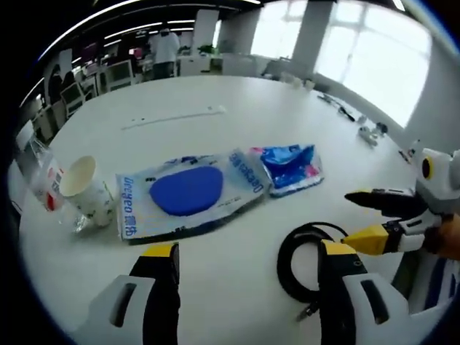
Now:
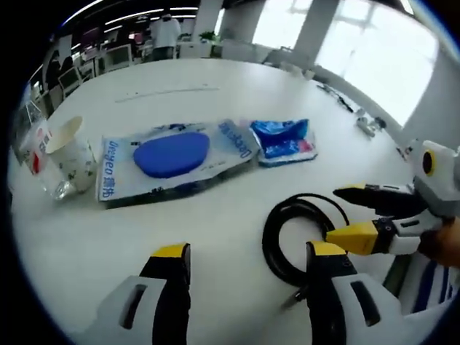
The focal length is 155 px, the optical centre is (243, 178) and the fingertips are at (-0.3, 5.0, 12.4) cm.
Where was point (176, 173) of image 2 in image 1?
[195, 211]
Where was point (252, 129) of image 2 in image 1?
[262, 162]
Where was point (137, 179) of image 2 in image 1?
[158, 216]
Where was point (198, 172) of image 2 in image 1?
[216, 209]
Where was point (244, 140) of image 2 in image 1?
[255, 175]
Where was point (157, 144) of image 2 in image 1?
[172, 180]
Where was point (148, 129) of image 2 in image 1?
[161, 164]
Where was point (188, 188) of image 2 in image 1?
[209, 226]
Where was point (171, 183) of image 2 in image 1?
[192, 222]
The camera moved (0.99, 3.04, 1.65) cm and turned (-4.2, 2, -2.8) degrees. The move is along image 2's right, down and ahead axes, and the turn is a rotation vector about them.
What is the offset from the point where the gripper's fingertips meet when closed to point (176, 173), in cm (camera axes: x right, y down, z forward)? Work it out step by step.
In image 1: (195, 211)
Lens distortion: too large to triangulate
Estimated depth ≈ 16.7 cm
Right of the camera ≈ -7.8 cm
Down from the camera ≈ -0.6 cm
From the fingertips = (right, down, depth) - fingertips = (-7.8, -0.6, 16.7) - (-0.3, 5.0, 12.4) = (-7.5, -5.6, 4.3) cm
If I closed now, would that point be between the fingertips? no
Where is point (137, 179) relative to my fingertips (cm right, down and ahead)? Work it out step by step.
In image 1: (158, 216)
Lens distortion: too large to triangulate
Estimated depth ≈ 15.0 cm
Right of the camera ≈ -12.4 cm
Down from the camera ≈ 0.1 cm
From the fingertips = (right, down, depth) - fingertips = (-12.4, 0.1, 15.0) - (-0.3, 5.0, 12.4) = (-12.1, -4.9, 2.6) cm
If I closed now, would that point be between the fingertips? no
